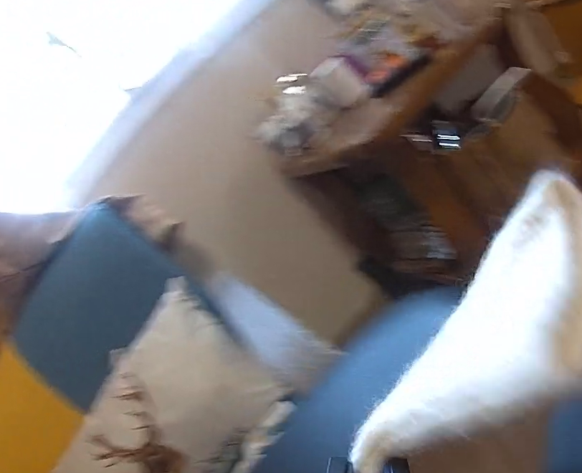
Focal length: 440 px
Query: If I'm looking through this camera, how far away is point (393, 213)?
Result: Point (393, 213) sits about 108.2 cm away.
Query: Looking at this photo, what's the depth of point (416, 211)?
Result: It's about 104.0 cm away.
Query: How far apart, point to point, are point (405, 352) and point (393, 213)?
Result: The distance is about 79.9 cm.
Query: Which one is closer up, point (297, 295) or point (170, 271)?
Result: The nearer one is point (170, 271).
